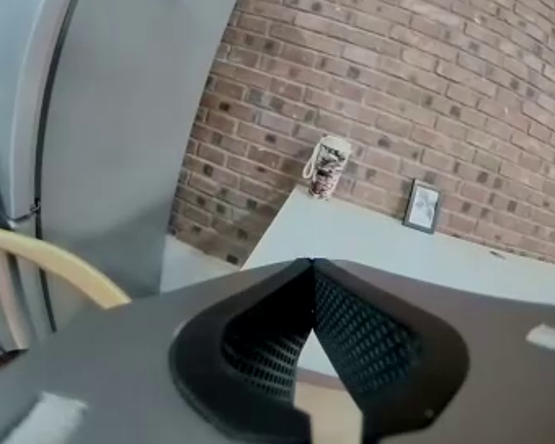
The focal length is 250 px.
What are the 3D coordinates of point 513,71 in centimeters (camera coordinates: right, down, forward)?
(78.3, -43.7, 49.2)

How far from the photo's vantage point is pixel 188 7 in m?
0.404

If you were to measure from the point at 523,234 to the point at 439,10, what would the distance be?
0.872 m

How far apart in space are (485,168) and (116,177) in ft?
3.457

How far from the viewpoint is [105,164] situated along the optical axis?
45.4 centimetres

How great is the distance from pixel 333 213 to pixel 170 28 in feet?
1.957

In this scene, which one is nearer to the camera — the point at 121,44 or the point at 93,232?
the point at 121,44

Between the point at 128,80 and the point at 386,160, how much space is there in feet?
2.333

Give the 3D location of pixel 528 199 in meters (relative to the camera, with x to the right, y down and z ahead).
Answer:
(0.895, -0.008, 0.651)

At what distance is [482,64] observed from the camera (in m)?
0.513

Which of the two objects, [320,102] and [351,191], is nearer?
[320,102]

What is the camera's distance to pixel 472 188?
679 millimetres

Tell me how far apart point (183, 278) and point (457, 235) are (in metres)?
0.983

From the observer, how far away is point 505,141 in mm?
594

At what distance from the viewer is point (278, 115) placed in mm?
713

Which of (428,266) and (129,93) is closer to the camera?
(129,93)

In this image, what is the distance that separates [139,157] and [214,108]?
0.320 meters

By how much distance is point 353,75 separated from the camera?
620 mm

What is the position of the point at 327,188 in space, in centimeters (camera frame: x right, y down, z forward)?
(13.4, -8.8, 66.2)

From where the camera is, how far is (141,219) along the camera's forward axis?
0.680 m

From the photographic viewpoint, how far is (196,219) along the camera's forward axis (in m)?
0.916
